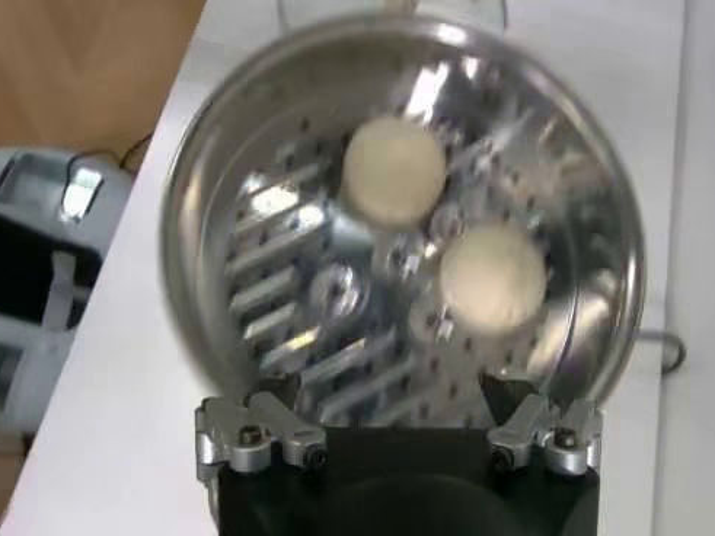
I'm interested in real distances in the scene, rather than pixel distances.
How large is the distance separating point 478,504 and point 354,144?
10.34 inches

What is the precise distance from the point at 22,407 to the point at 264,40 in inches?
31.60

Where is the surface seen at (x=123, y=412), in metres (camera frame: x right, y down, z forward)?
(-0.221, 0.136, 0.451)

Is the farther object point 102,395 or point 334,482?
point 102,395

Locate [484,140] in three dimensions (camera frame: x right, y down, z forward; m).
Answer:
(0.102, -0.102, 0.379)

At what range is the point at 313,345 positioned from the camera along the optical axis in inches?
13.19

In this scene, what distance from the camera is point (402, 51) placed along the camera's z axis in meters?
0.34

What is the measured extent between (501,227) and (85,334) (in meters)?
0.40

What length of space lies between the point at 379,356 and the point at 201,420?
18.3 cm

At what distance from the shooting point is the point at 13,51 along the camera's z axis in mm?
1303

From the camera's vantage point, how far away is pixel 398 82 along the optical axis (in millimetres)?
372

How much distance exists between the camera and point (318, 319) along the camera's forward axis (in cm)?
33.9

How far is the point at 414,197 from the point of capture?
1.089 feet

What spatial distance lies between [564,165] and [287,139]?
207mm

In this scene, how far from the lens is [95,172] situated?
1027mm

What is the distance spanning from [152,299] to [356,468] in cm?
39.3

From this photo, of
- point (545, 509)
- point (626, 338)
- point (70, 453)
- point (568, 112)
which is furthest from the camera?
point (70, 453)

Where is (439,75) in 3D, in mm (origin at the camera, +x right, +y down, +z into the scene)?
(62, -146, 359)

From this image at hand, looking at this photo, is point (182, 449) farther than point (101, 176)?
No

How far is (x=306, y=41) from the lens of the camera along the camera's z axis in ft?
1.01

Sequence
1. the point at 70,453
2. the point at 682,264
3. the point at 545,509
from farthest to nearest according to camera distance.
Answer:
1. the point at 682,264
2. the point at 70,453
3. the point at 545,509

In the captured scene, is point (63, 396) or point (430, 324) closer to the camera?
point (430, 324)

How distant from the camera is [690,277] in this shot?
20.85 inches
